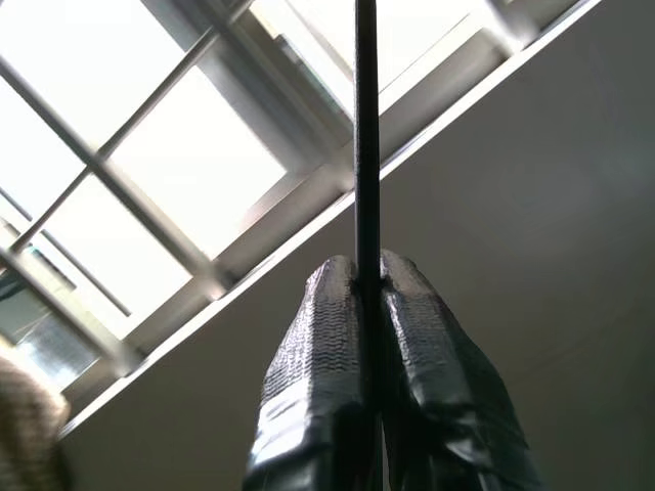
Query: In terms of distance from the camera, does the spot at (x=505, y=231) exceed the spot at (x=369, y=154)?
Result: Yes.
Query: In terms of distance from the camera, does the spot at (x=619, y=141) exceed the spot at (x=80, y=128)?
Result: No.
Query: In terms of distance from the camera, does the spot at (x=299, y=232) exceed the spot at (x=312, y=233)?
Result: Yes.
